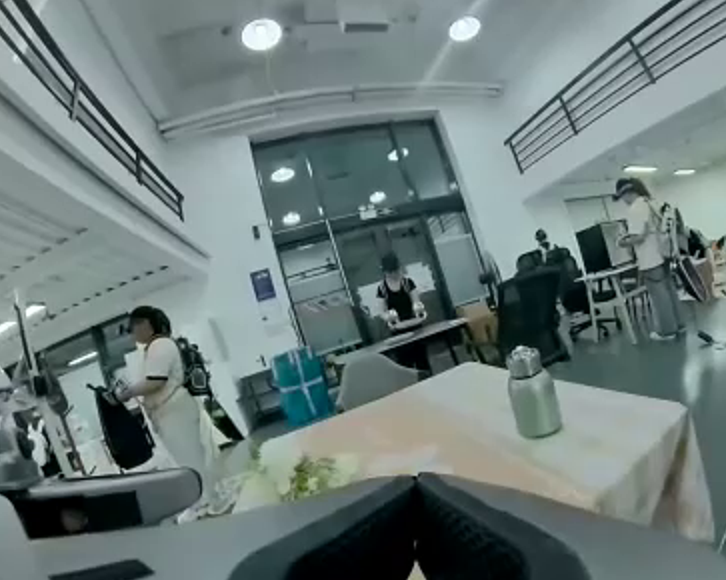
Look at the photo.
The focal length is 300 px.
The depth of the point at (321, 319) is 4.6 m.
Of the point at (625, 83) and the point at (461, 277), the one nearer the lens is the point at (625, 83).
Judging by eye, the point at (289, 187) is 4.9 m from the camera.
The camera is separated from the point at (379, 397) by 1.6 m.
